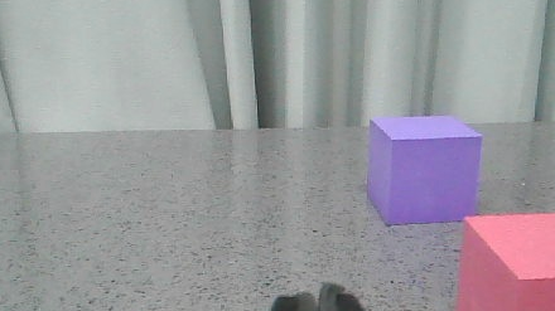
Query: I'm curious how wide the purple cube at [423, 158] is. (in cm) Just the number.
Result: 7.7
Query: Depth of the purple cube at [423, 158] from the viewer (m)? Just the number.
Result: 0.403
